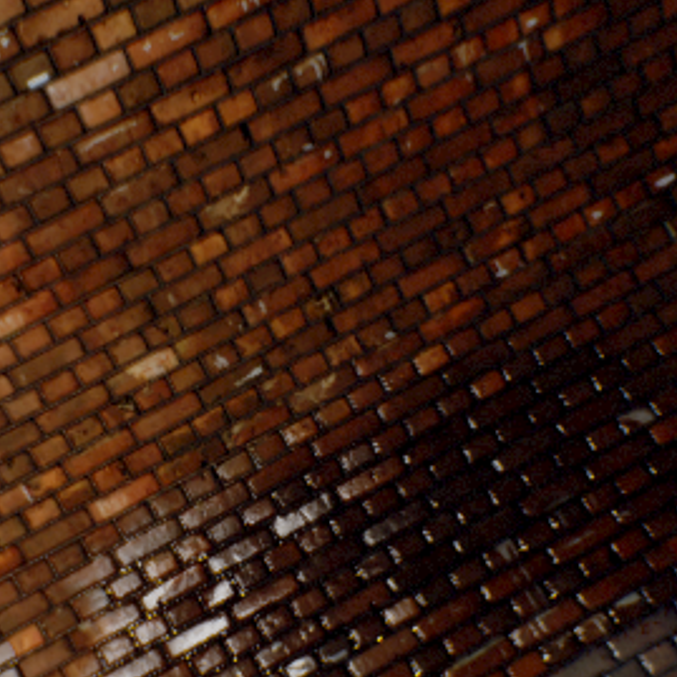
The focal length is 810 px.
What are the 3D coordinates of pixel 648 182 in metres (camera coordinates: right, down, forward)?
(1.14, -0.57, 3.31)

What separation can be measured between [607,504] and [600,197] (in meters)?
1.15

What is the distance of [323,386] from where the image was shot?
2.97m

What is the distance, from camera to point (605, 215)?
327cm

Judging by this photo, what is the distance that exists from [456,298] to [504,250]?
254 mm

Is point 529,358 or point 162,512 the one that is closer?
point 162,512

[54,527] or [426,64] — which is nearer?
[54,527]

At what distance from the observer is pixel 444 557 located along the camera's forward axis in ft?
9.65

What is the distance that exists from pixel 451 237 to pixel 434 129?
386 mm

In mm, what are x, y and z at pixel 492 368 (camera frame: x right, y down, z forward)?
(552, 128, 3127)

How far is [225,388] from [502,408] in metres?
1.04

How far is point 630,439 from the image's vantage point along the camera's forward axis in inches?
124

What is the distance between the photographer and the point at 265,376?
2.91m

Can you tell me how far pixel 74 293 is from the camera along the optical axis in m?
2.64

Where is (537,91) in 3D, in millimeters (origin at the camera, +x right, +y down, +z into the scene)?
(684, -865, 3122)

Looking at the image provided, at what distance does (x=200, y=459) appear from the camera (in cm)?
284

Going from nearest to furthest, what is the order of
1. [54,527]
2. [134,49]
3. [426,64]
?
[134,49] < [54,527] < [426,64]

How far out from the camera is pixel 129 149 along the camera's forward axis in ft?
8.45

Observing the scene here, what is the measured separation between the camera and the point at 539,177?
318cm

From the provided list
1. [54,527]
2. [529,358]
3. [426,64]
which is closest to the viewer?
[54,527]

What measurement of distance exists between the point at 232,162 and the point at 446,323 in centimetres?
99

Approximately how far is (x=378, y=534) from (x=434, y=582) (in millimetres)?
257
